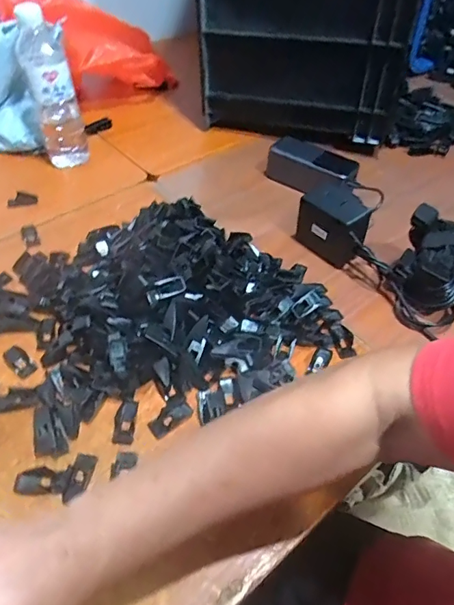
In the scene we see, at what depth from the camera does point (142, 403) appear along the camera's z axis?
1.423 feet

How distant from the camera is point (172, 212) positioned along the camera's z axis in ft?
1.933

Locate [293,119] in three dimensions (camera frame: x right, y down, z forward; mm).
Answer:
(113, -310, 763)

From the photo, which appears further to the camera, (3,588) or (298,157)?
(298,157)

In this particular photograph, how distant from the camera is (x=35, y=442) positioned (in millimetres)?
399

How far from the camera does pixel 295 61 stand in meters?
0.708

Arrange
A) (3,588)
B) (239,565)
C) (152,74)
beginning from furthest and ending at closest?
1. (152,74)
2. (239,565)
3. (3,588)

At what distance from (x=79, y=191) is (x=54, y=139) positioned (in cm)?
9.2

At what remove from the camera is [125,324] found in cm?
47.0

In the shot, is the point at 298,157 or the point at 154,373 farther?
the point at 298,157

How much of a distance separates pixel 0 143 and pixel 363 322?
2.057 feet

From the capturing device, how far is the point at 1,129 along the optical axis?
721mm

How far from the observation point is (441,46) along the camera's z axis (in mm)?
1072

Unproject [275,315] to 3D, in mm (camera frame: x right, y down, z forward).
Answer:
(52, 15, 492)

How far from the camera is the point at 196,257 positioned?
0.514 meters

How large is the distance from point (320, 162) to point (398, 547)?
1.608 feet

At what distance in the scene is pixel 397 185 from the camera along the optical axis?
734 millimetres

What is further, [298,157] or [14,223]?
[298,157]

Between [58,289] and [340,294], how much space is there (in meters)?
0.326

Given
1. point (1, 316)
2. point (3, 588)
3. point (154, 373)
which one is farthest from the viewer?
point (1, 316)

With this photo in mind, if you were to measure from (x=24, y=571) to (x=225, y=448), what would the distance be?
13.6cm

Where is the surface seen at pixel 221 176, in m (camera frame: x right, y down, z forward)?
(-0.008, -0.202, 0.724)

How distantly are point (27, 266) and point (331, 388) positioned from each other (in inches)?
16.58
